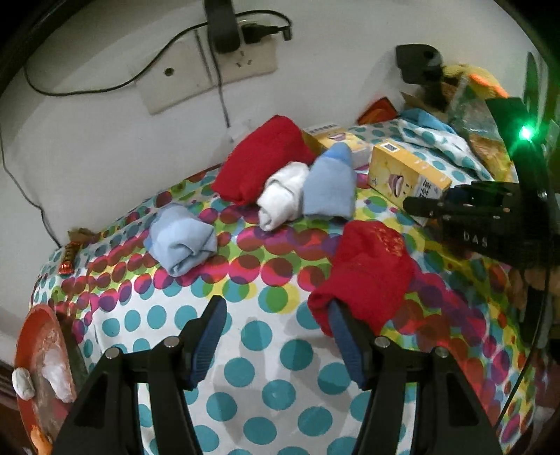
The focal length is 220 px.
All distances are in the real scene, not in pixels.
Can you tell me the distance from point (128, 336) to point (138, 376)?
15.2 cm

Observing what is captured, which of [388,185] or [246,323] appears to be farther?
[388,185]

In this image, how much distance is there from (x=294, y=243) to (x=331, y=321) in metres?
0.104

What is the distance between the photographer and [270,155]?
19.8 cm

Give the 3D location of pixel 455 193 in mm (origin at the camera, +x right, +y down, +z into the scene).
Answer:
(175, -47, 153)

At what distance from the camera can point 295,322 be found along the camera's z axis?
0.159 meters

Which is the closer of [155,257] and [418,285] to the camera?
[418,285]

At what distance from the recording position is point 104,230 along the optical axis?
0.273m

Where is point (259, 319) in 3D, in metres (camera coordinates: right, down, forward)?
(-0.014, 0.062, 0.164)

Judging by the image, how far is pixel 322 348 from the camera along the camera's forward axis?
14.3 cm

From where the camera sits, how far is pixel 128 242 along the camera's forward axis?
243mm

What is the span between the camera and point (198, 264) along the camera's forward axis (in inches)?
7.70

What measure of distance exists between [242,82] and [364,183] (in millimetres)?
198

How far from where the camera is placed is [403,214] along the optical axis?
0.647ft

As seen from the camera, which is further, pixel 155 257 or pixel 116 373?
pixel 155 257

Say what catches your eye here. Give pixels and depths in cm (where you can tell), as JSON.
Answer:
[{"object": "dotted tablecloth", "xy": [245, 350], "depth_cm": 15.1}, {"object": "red plate", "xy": [24, 336]}]

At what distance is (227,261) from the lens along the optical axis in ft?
0.659

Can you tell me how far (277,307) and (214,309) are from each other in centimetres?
7.8
